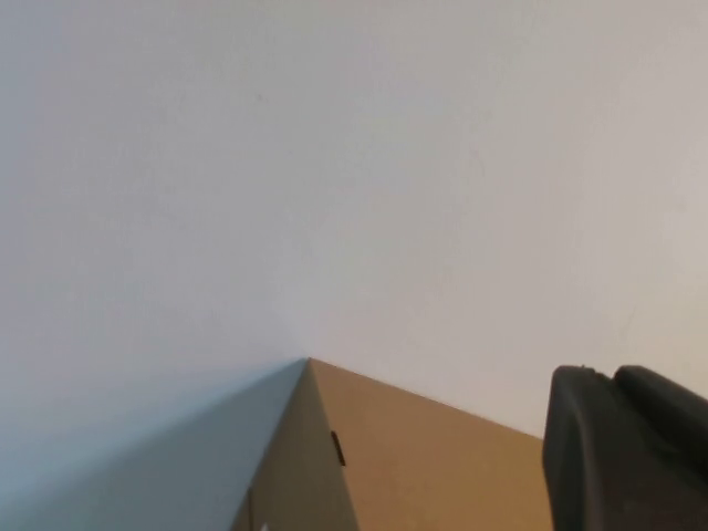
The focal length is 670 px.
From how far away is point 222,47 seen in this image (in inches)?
19.86

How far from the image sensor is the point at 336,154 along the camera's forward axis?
1.825 feet

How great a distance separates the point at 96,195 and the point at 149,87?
9.3 cm

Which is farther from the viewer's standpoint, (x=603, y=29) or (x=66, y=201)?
(x=603, y=29)

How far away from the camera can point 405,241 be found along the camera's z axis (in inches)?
23.63

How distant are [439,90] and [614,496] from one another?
0.513 metres

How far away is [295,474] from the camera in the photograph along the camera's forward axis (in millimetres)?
534

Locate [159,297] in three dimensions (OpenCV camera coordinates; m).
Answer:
(-0.163, 0.021, 0.562)

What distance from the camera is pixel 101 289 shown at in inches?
21.58

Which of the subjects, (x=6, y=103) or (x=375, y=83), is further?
(x=375, y=83)

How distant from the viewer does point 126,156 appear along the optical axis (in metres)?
0.517

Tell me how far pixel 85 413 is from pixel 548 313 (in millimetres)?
437

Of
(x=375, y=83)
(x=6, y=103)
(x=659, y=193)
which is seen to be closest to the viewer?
(x=6, y=103)

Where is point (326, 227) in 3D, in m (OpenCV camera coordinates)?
(-0.025, -0.038, 0.577)

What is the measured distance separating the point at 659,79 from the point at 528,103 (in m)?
0.126

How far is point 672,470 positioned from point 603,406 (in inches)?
0.65

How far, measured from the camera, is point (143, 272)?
0.552 meters

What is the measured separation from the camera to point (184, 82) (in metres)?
0.508

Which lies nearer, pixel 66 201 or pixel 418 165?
pixel 66 201

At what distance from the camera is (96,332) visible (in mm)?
559

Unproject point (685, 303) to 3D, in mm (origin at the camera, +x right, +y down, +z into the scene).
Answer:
(341, 33, 705)

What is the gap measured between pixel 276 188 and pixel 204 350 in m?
0.156

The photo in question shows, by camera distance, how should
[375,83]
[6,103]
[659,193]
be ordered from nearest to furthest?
[6,103] → [375,83] → [659,193]
